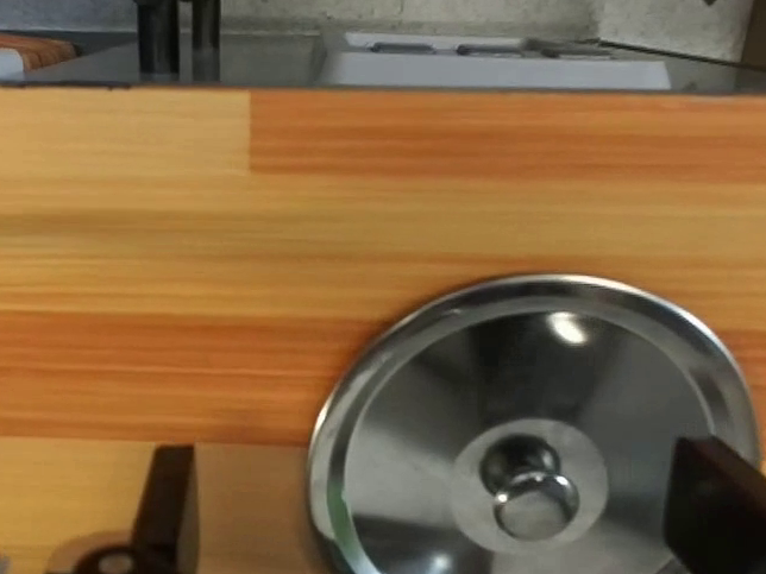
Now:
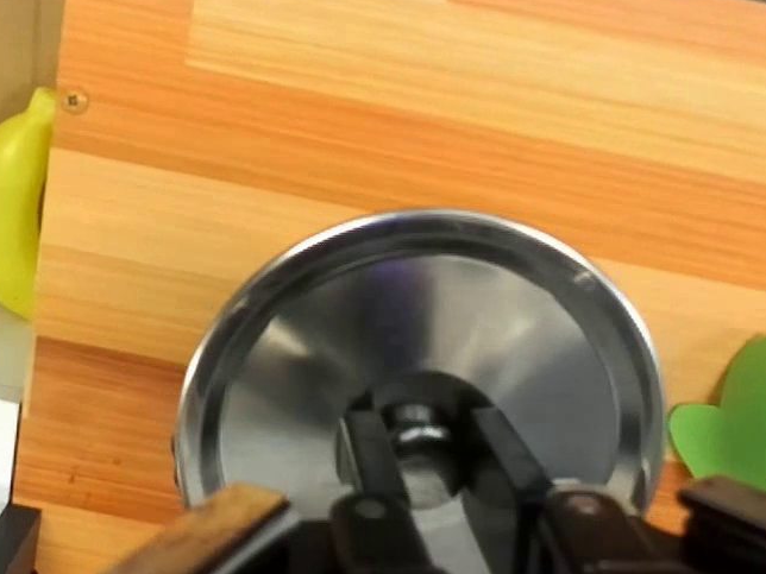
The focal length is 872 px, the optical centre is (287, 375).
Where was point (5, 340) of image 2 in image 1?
out of view
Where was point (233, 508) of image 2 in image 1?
moved
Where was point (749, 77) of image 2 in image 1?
[696, 198]
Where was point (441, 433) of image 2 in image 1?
moved
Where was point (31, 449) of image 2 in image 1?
out of view
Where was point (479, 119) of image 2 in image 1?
[330, 312]
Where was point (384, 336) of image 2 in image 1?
out of view
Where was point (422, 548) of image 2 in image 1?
on the gripper
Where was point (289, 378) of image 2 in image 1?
out of view
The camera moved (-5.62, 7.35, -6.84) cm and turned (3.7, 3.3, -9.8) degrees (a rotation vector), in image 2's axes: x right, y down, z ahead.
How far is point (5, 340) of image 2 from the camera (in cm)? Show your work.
Same point in image 1: out of view, so can't triangulate
Estimated depth ≈ 34.2 cm
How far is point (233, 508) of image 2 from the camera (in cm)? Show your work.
Same point in image 1: it moved, so can't triangulate
Estimated depth ≈ 12.4 cm
